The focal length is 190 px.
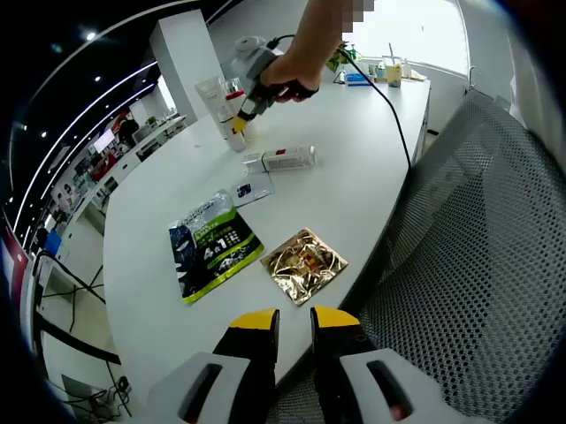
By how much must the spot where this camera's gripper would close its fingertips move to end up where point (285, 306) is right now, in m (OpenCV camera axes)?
(-0.003, 0.023, 0.028)

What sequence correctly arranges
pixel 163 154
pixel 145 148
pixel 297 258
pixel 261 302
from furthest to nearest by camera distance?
1. pixel 145 148
2. pixel 163 154
3. pixel 297 258
4. pixel 261 302

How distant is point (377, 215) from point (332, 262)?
0.076 m

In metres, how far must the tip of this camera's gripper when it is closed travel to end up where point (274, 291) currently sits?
0.044

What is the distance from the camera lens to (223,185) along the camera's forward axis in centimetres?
30.4

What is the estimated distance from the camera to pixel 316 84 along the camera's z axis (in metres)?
0.239

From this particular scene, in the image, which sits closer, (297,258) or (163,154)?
(297,258)

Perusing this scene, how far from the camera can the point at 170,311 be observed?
6.56 inches

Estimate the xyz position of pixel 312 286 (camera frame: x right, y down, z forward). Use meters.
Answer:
(0.019, 0.056, 0.159)

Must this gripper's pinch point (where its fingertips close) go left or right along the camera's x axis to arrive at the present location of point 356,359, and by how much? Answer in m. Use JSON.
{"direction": "right", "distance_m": 0.027}

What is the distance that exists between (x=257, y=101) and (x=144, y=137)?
3997 mm

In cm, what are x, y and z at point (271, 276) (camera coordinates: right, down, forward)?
(-2.0, 5.1, 17.5)

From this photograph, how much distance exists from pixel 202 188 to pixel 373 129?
0.368 metres

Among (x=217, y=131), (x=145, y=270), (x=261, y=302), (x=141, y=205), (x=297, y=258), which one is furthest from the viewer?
(x=217, y=131)

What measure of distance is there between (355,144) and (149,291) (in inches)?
15.94

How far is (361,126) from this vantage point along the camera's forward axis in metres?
0.348

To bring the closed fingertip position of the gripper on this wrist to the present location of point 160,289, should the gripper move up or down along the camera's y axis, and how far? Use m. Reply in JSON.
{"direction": "down", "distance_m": 0.036}

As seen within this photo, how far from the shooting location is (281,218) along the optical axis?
0.222m

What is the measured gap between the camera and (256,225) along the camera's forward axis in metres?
0.224

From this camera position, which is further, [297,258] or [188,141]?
[188,141]

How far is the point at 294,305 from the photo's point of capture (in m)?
0.152

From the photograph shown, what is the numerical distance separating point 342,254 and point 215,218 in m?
0.177

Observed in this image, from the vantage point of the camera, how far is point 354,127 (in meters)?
0.351

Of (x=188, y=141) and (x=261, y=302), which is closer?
(x=261, y=302)

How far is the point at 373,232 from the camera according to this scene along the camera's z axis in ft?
0.591

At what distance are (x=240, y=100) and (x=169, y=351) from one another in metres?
0.462

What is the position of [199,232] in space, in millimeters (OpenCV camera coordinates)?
(-129, 13, 238)
